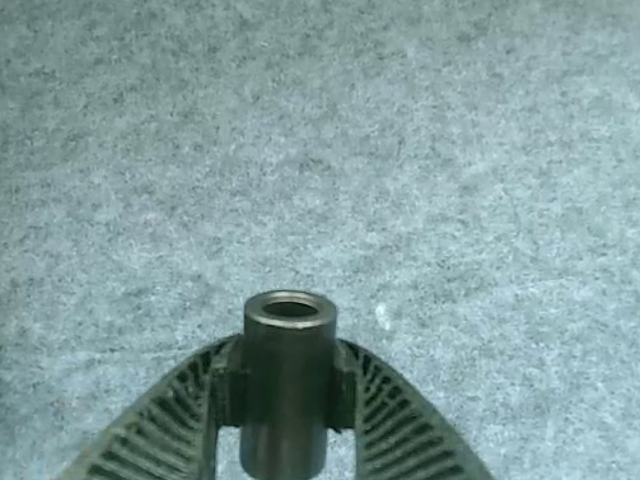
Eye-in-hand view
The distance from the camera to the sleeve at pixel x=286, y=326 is 11 cm.
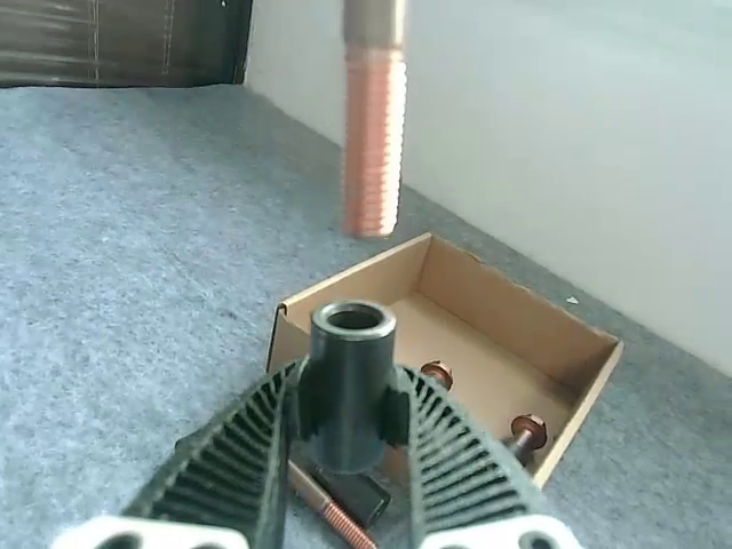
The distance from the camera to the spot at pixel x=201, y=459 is 9 cm.
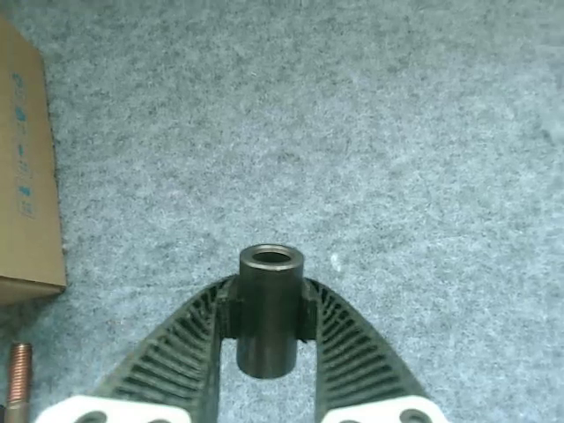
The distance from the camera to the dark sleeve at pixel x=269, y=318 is 11 cm.
